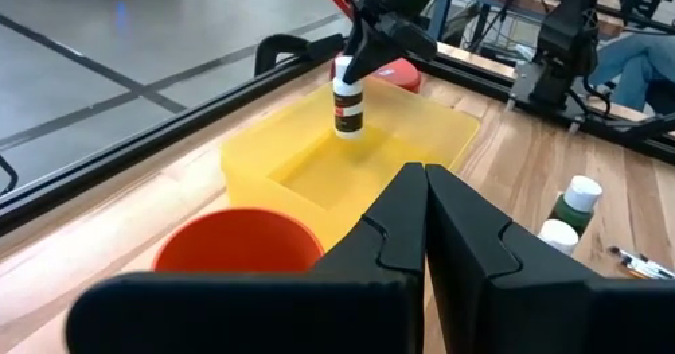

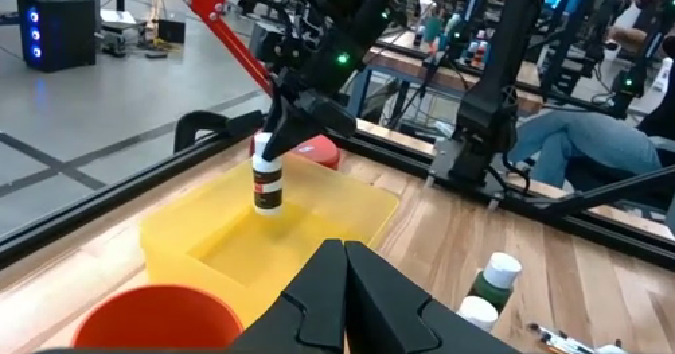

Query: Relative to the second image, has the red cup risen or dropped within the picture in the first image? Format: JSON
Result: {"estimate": "risen"}
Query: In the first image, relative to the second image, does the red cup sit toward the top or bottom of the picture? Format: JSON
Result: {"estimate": "top"}
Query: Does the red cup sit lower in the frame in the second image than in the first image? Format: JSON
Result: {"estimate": "yes"}
